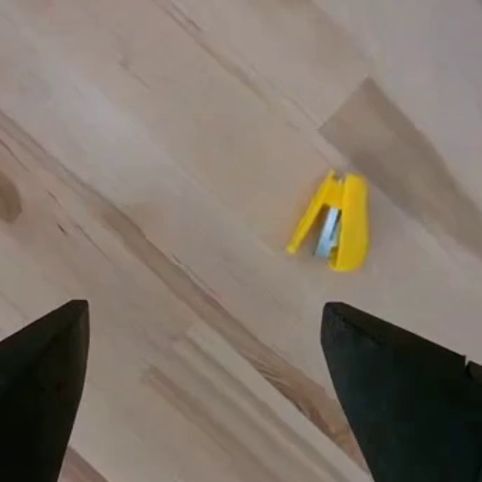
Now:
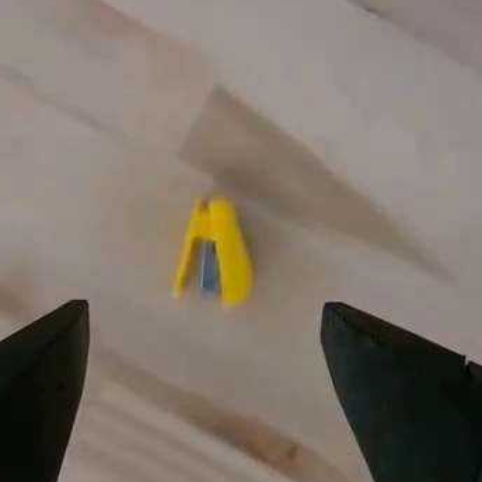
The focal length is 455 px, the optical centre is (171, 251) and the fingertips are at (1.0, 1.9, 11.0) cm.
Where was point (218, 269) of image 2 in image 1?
[338, 236]
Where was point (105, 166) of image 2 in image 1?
[250, 122]
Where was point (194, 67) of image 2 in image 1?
[350, 56]
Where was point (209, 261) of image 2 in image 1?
[331, 227]
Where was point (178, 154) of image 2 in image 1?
[319, 128]
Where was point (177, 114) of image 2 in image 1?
[326, 92]
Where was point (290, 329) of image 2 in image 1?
[383, 307]
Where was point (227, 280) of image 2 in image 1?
[343, 249]
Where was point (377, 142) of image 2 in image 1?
out of view
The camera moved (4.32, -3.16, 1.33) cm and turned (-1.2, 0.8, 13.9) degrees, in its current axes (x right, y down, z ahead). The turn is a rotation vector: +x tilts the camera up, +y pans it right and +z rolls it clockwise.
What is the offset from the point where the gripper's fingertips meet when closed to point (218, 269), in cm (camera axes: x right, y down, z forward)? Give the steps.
Match in image 1: (338, 236)
Lens distortion: small
Corrected for the turn = (338, 236) rotated by (1.2, -0.8, -13.9) degrees = (322, 188)
Parallax in x = 322 - 218 = 104 px
Pixels from centre = 322 - 171 = 151 px
Depth = (focal length * move right - pixels from centre * move ahead) / parallax = (455 * 4.32 - 151 * 1.33) / 104 = (1965.6 - 200.83) / 104 = 1764.77 / 104 = 17.0 cm
Right of the camera = (x - centre x) * depth / focal length = (218 - 171) * 17.0 / 455 = 1.8 cm
Down from the camera = (y - centre y) * depth / focal length = (269 - 251) * 17.0 / 455 = 0.7 cm
Offset = (right, down, depth) - fingertips = (1.8, 0.7, 17.0) - (1.0, 1.9, 11.0) = (0.8, -1.2, 6.0) cm
Is that point where the fingertips would close? no
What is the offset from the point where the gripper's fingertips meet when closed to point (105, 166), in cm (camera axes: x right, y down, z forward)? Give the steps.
Match in image 1: (250, 122)
Lens distortion: small
Corrected for the turn = (250, 122) rotated by (1.2, -0.8, -13.9) degrees = (209, 97)
Parallax in x = 209 - 105 = 104 px
Pixels from centre = 209 - 171 = 38 px
Depth = (focal length * move right - pixels from centre * move ahead) / parallax = (455 * 4.32 - 38 * 1.33) / 104 = (1965.6 - 50.54) / 104 = 1915.06 / 104 = 18.4 cm
Right of the camera = (x - centre x) * depth / focal length = (105 - 171) * 18.4 / 455 = -2.7 cm
Down from the camera = (y - centre y) * depth / focal length = (166 - 251) * 18.4 / 455 = -3.4 cm
Offset = (right, down, depth) - fingertips = (-2.7, -3.4, 18.4) - (1.0, 1.9, 11.0) = (-3.7, -5.3, 7.4) cm
Is that point where the fingertips would close? no
